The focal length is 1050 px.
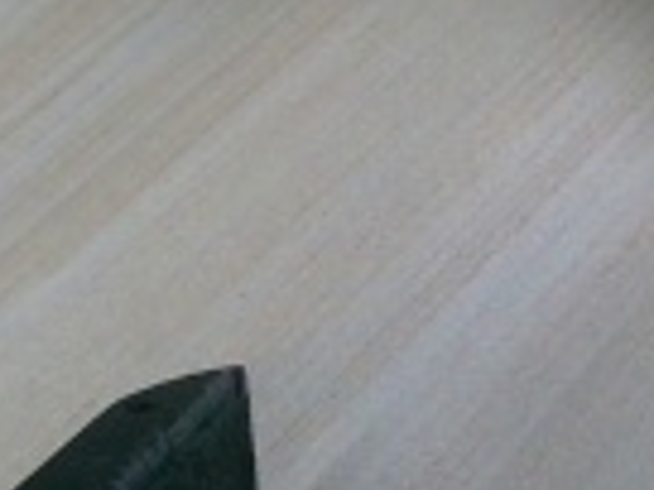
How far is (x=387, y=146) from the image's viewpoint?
0.134 metres

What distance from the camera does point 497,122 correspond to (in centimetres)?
13.2

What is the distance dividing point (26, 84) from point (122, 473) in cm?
9.1

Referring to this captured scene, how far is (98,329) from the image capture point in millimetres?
126

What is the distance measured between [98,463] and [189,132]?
0.075 m

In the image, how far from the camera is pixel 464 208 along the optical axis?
0.412ft

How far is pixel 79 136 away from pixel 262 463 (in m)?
0.053

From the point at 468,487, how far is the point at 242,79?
0.065m

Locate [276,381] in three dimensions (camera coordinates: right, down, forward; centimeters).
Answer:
(-0.5, 1.5, 11.7)

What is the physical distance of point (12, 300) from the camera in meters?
0.131

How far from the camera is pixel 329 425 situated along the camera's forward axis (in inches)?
4.45

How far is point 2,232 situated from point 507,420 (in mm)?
65

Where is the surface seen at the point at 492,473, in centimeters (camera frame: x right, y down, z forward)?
(1.7, 2.4, 10.6)

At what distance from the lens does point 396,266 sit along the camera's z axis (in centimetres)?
12.3

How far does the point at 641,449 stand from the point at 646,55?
56 mm

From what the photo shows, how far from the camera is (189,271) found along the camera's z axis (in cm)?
12.8

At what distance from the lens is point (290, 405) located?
115 millimetres

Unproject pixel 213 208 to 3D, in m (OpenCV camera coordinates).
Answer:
(-0.013, -0.004, 0.133)
